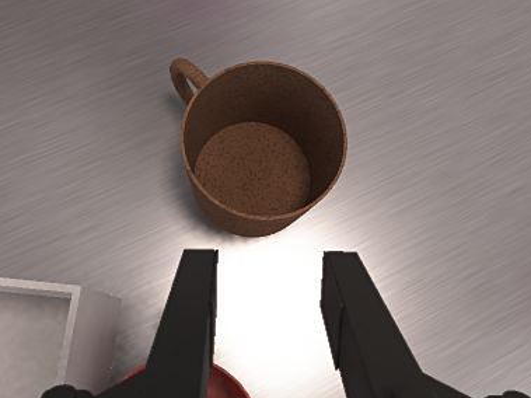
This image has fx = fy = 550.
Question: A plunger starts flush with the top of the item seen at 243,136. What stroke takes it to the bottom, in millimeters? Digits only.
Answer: 91

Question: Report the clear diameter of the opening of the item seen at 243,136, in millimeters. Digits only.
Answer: 96

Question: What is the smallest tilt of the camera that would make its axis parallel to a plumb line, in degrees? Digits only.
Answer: 14

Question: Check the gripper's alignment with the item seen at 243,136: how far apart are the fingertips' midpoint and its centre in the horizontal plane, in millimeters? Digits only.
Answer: 97

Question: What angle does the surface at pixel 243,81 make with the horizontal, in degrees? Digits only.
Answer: 88

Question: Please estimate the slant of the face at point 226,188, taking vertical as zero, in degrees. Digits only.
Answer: 90

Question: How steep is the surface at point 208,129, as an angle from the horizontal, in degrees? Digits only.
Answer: 86

